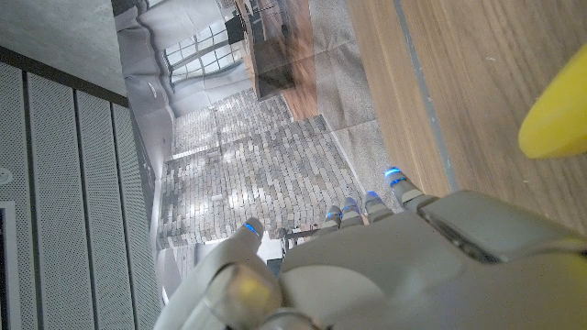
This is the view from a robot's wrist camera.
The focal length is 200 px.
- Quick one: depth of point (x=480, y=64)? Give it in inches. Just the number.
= 6.1
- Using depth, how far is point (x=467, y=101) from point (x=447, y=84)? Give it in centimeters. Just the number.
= 3.2
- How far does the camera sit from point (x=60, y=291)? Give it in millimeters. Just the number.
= 946
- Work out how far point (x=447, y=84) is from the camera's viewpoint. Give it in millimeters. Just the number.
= 202
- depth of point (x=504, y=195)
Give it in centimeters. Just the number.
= 16.2
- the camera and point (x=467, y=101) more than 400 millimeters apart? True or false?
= False.
